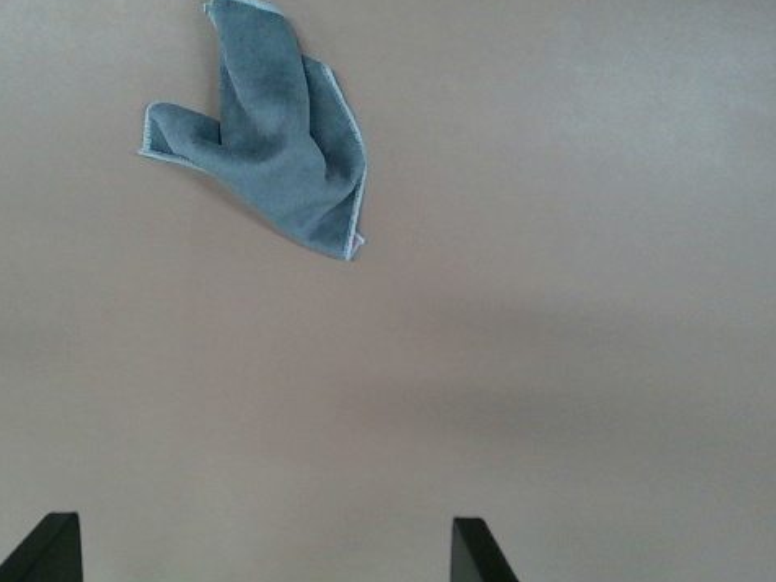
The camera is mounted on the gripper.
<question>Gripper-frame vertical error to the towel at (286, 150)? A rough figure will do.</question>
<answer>Up by 5 in</answer>
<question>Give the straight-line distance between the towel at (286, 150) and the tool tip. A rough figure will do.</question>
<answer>Around 15 in</answer>
